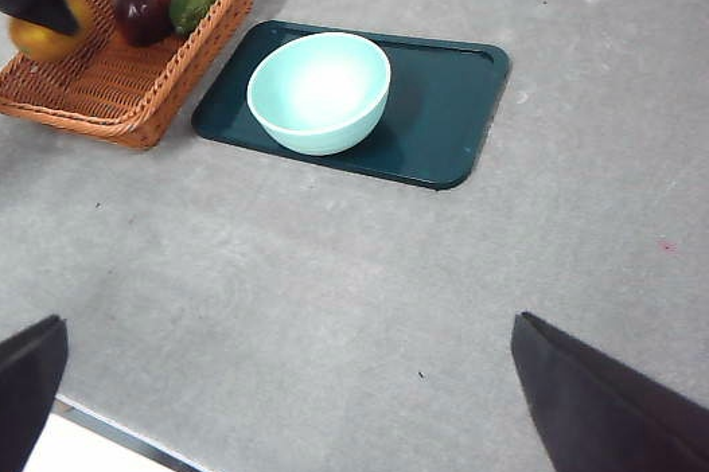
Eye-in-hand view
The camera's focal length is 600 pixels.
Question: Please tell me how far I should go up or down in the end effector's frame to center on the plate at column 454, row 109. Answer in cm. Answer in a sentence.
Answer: For the arm to point straight at the plate at column 454, row 109, its up/down shift in the end effector's frame is 5.4 centimeters down.

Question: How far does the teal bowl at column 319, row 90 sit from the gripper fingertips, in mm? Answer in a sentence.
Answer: The gap between the jaw tips and the teal bowl at column 319, row 90 is about 446 millimeters.

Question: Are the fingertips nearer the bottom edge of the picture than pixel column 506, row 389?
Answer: No.

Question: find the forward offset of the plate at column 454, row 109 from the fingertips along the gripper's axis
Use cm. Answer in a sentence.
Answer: Counting only the direction the gripper points, the plate at column 454, row 109 is ahead of the jaw tips by 40.7 centimeters.

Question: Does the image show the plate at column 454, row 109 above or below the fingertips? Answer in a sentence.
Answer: The plate at column 454, row 109 appears above the fingertips in the image.

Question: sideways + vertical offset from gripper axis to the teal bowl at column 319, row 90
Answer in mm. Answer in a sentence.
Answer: In the gripper's own frame, pointing the fingers straight at the teal bowl at column 319, row 90 calls for a shift of 28 millimeters right and 45 millimeters down.

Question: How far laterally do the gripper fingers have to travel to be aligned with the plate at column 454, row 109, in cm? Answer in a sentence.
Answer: Taken left-right from the claw, the plate at column 454, row 109 is located 14.2 centimeters right.

